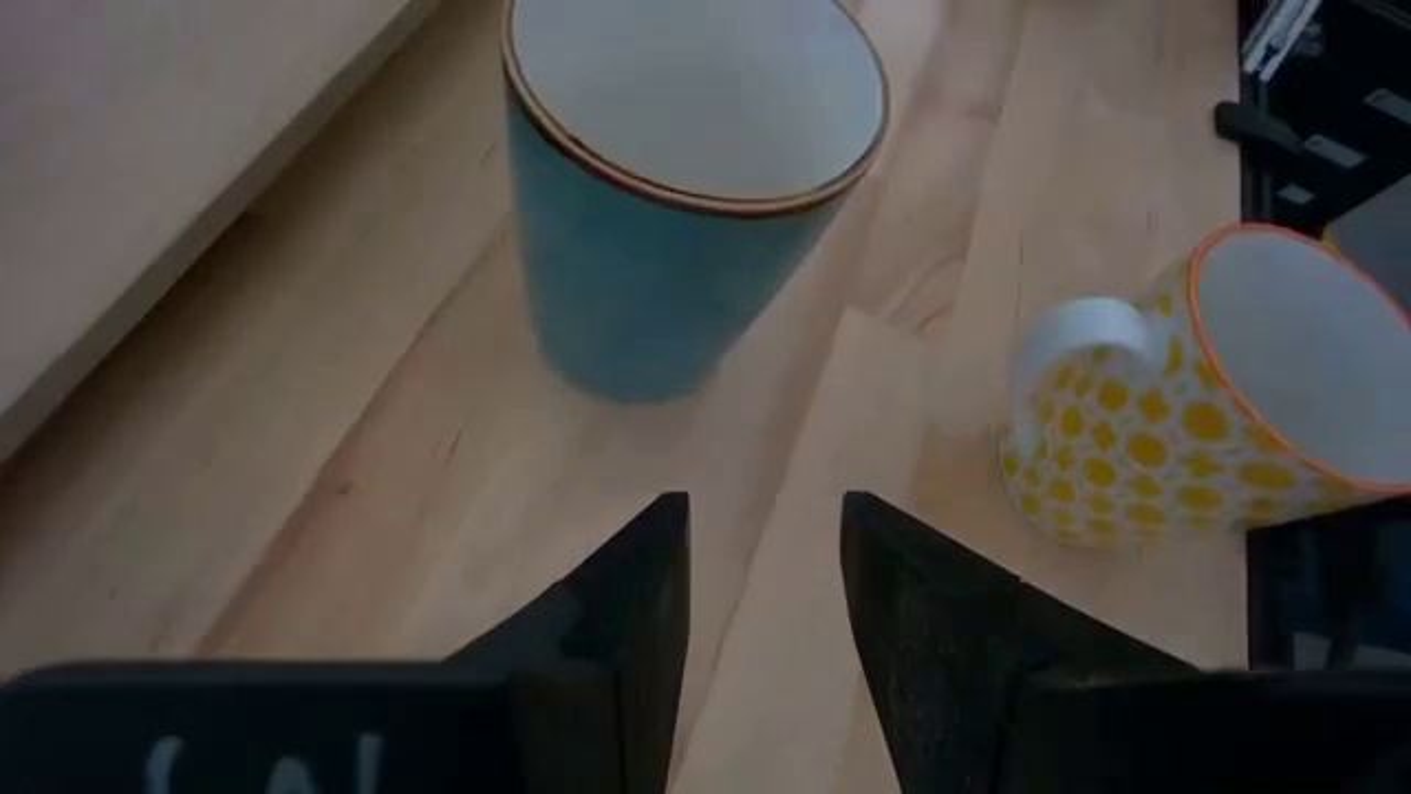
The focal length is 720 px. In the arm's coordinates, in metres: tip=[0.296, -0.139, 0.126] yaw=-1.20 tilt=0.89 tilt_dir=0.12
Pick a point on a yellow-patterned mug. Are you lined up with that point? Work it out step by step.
Yellow-patterned mug: pixel (1147, 420)
Spot straight below the gripper: (618, 664)
Offset right in the image ~ 0.136 m
Offset up in the image ~ 0.061 m
Image right, in the arm's axes = (cos(yaw), sin(yaw)) = (cos(-1.20), sin(-1.20)) = (0.362, -0.932)
Image up, in the arm's axes = (-sin(yaw), cos(yaw)) = (0.932, 0.362)
Move = offset right * image right + offset up * image up = 0.136 * (0.362, -0.932) + 0.061 * (0.932, 0.362) = (0.106, -0.105) m
New position = tip + move = (0.296, -0.139) + (0.106, -0.105) = (0.402, -0.244) m
Length of the move = sqrt(0.106**2 + (-0.105)**2) = 0.149 m
Lined up (within 0.02 m)? 0.149 >= 0.02, so no
